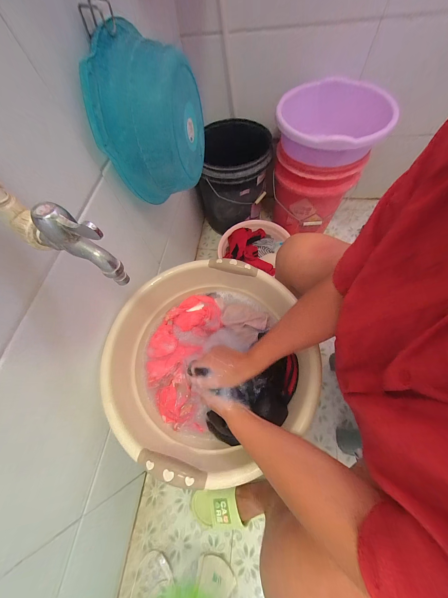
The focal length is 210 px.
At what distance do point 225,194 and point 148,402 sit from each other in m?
0.770

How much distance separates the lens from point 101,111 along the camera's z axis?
1.131 feet

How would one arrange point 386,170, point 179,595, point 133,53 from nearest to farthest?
point 133,53 < point 179,595 < point 386,170

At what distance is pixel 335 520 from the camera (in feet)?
0.684

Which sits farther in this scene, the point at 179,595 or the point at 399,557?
the point at 179,595

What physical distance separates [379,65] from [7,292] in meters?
1.177

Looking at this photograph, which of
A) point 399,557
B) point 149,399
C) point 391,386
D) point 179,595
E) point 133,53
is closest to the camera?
point 399,557

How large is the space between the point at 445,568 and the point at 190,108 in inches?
26.33

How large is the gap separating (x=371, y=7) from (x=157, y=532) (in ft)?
5.233

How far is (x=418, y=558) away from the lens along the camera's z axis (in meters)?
0.137

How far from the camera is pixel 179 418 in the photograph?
0.457 metres

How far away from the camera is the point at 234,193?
0.835 m

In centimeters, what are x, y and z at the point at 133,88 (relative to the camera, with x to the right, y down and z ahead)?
(-14.8, -34.4, 34.2)

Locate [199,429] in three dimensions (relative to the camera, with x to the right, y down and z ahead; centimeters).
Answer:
(-5.4, 28.3, 45.5)

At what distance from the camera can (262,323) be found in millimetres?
519

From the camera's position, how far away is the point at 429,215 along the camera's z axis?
0.173m

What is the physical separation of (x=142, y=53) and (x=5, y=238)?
349 mm

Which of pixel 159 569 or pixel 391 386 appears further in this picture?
pixel 159 569

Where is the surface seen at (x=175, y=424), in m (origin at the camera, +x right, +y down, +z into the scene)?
(-0.104, 0.271, 0.453)

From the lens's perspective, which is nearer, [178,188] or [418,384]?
[418,384]

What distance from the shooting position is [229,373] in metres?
0.374

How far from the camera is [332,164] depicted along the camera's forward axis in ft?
2.248

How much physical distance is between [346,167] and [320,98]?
0.978ft
